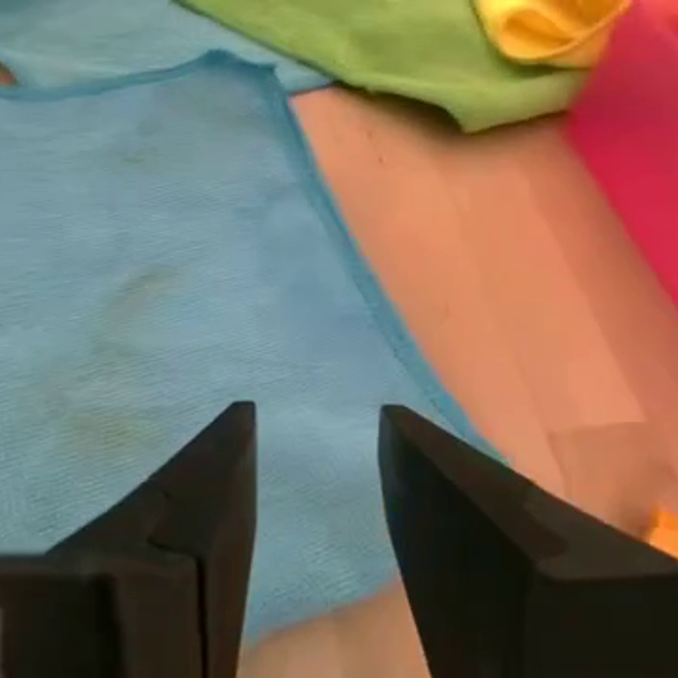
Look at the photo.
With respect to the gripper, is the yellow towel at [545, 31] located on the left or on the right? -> Right
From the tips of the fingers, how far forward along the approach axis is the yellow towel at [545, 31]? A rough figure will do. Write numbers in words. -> Twenty-five centimetres
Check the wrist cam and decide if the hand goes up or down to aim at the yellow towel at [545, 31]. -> Up
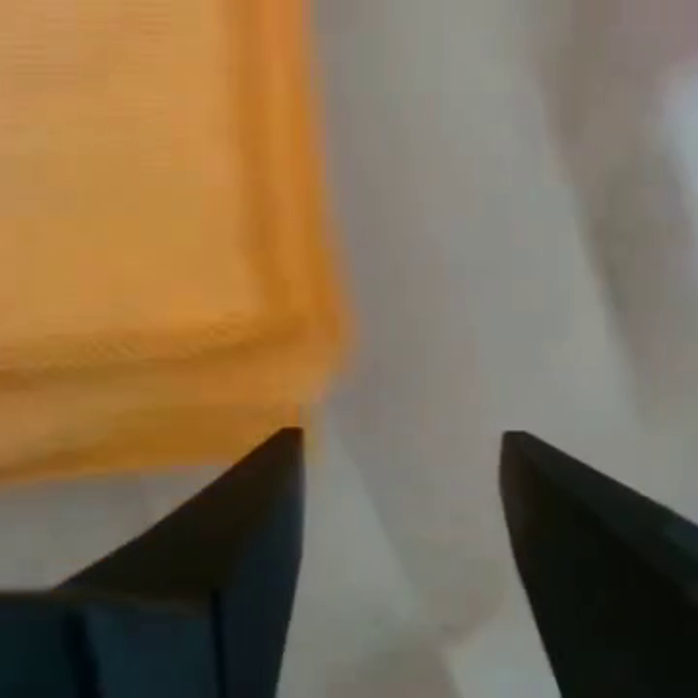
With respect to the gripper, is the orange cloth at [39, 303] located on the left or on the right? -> Left
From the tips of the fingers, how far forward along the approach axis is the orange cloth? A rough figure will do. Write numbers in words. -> Two centimetres
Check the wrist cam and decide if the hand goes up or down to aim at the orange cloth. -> Up
